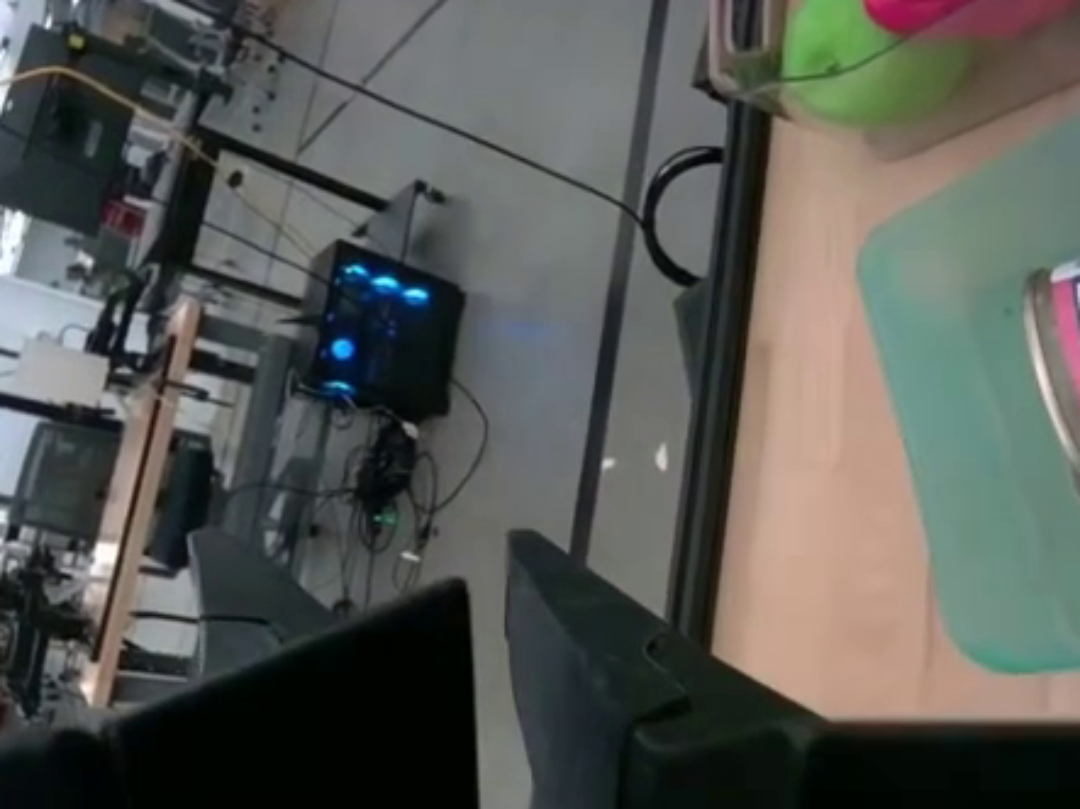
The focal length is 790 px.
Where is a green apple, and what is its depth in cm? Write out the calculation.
Location: (886, 76)
Opposite edges: (795, 14), (934, 109)
Apparent size = √((934 − 795)² + (109 − 14)²) = 168 px
Real size ≈ 8.1 cm
Distance from the camera = focal length × real size / apparent size = 790 × 8.1 / 168 = 38.1 cm
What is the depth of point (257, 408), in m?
2.62
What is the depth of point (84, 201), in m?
2.35
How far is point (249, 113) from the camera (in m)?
3.91
